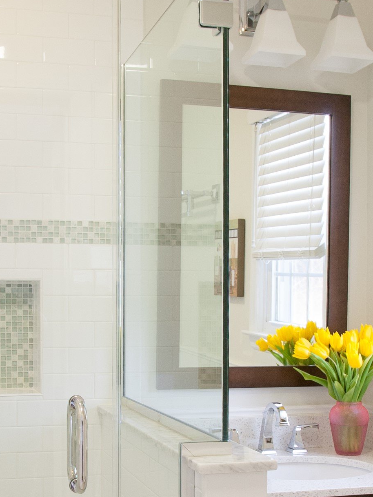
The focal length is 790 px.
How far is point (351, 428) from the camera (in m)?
2.502
